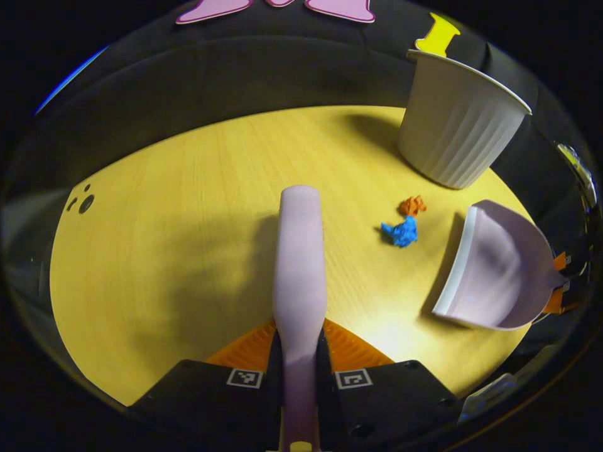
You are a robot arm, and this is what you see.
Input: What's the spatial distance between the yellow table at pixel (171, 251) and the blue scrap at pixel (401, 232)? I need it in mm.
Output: roughly 267 millimeters
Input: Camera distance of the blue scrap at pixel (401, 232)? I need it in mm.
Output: I'd estimate 205 millimeters.
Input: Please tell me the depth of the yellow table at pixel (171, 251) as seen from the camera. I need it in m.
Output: The depth is 0.201 meters.
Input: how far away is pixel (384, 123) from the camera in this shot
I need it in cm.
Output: The depth is 39.5 centimeters.
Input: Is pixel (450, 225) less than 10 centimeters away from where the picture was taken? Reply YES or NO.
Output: NO
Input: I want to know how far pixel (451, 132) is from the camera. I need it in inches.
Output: Estimated at 7.8 inches.
